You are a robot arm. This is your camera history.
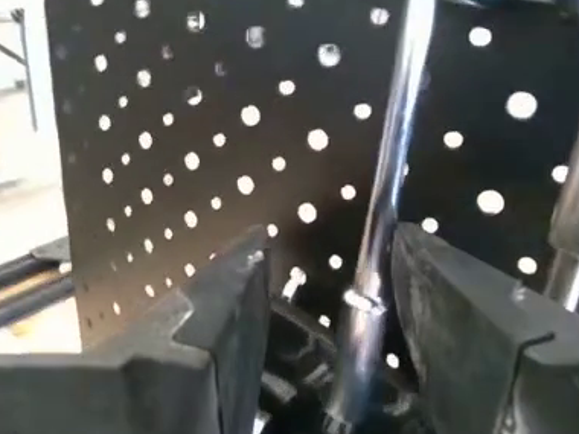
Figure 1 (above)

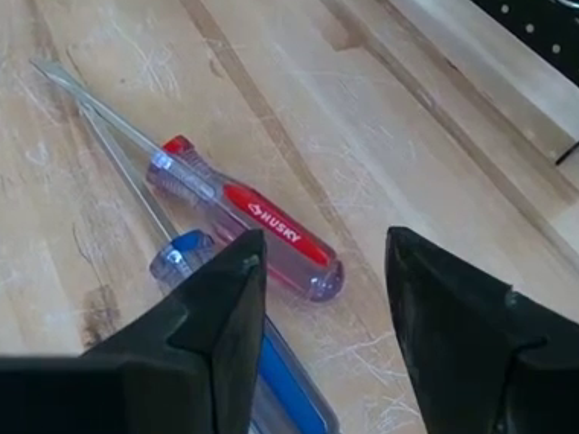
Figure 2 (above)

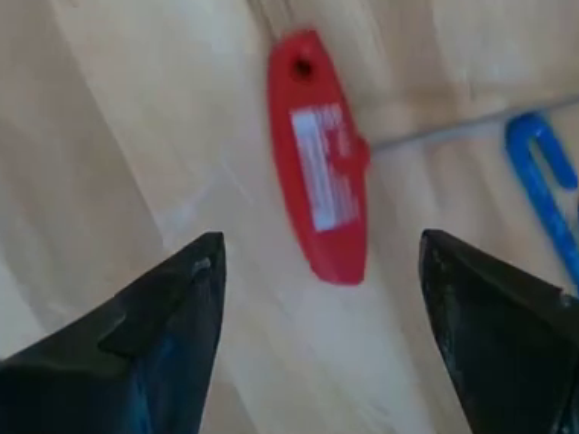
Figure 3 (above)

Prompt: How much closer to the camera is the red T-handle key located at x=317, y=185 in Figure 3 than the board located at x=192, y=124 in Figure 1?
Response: 3.1 centimetres.

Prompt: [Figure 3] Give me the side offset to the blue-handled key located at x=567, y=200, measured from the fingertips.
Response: Right 9.1 centimetres.

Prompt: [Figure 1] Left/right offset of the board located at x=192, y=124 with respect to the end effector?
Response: Left 4.3 centimetres.

